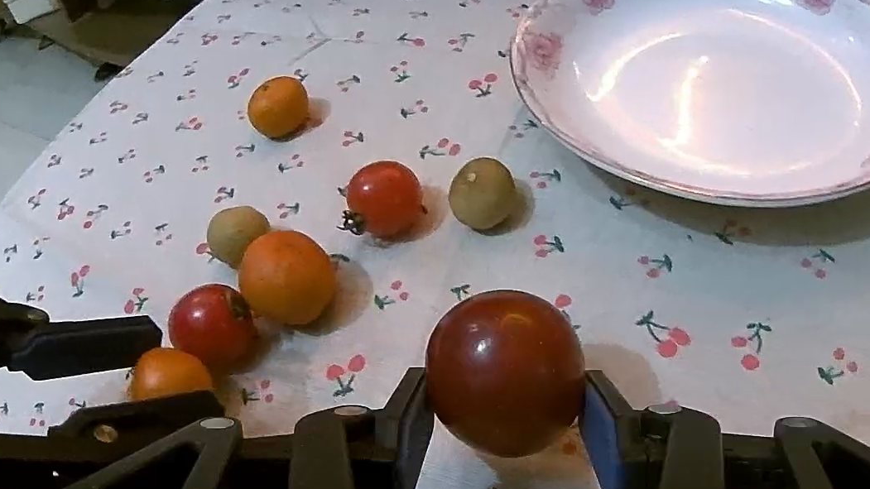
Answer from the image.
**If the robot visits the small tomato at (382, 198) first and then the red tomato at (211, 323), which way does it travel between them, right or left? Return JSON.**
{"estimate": "left"}

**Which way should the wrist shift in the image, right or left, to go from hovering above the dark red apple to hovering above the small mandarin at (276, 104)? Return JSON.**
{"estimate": "left"}

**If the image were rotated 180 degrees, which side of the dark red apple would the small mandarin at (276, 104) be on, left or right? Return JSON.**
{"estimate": "right"}

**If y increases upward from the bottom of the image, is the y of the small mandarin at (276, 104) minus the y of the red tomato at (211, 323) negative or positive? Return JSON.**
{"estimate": "positive"}

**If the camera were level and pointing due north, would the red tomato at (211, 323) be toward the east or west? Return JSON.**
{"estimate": "west"}

